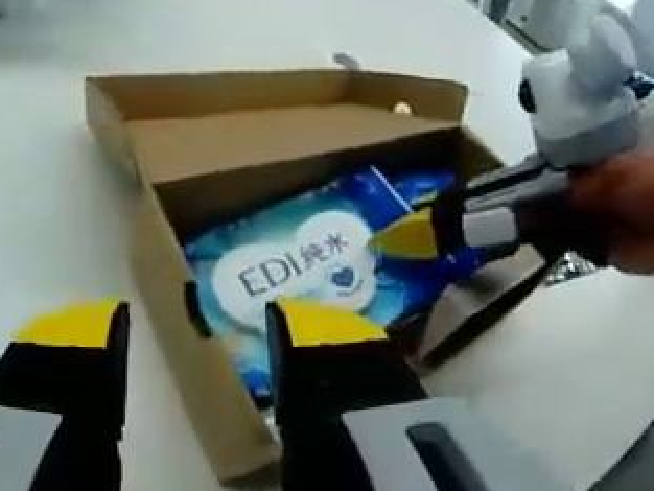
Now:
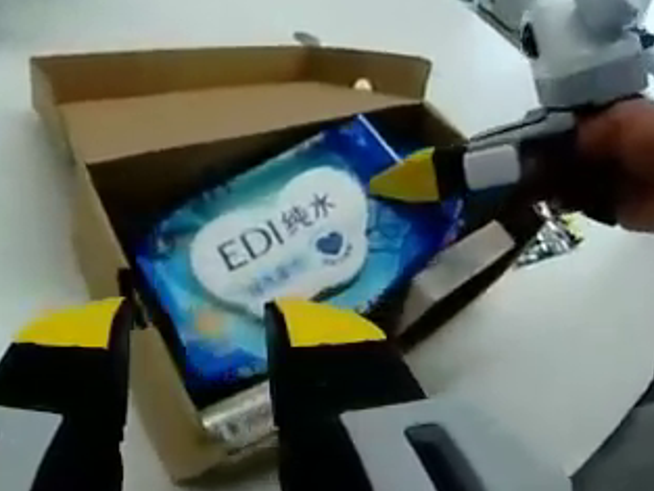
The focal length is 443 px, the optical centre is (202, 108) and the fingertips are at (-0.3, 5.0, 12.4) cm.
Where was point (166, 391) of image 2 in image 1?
[226, 395]
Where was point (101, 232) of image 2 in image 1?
[166, 248]
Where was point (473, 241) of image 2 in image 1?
[502, 263]
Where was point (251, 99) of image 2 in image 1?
[302, 121]
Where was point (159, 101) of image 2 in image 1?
[218, 121]
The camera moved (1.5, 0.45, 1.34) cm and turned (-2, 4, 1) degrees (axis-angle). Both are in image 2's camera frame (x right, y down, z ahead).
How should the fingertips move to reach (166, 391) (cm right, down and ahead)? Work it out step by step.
Match in image 1: (226, 395)
Lens distortion: too large to triangulate
Estimated depth ≈ 14.5 cm
Right of the camera ≈ -1.4 cm
Down from the camera ≈ 10.9 cm
From the fingertips = (right, down, depth) - fingertips = (-1.4, 10.9, 14.5) - (-0.3, 5.0, 12.4) = (-1.1, 5.9, 2.1) cm
Between the fingers? no
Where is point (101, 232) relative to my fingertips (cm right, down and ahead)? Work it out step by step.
Match in image 1: (166, 248)
Lens distortion: too large to triangulate
Estimated depth ≈ 19.1 cm
Right of the camera ≈ -4.6 cm
Down from the camera ≈ 5.6 cm
From the fingertips = (right, down, depth) - fingertips = (-4.6, 5.6, 19.1) - (-0.3, 5.0, 12.4) = (-4.3, 0.6, 6.7) cm
Between the fingers? no
